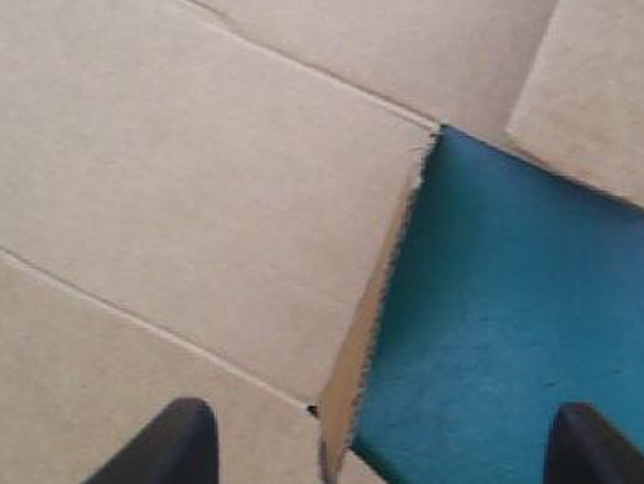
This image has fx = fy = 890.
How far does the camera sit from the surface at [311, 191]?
286 millimeters
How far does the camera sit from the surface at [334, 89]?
281 millimeters
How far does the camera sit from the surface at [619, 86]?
202 millimeters
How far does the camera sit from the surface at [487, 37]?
269 millimeters
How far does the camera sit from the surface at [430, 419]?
284 millimeters
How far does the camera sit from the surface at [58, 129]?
304 millimeters
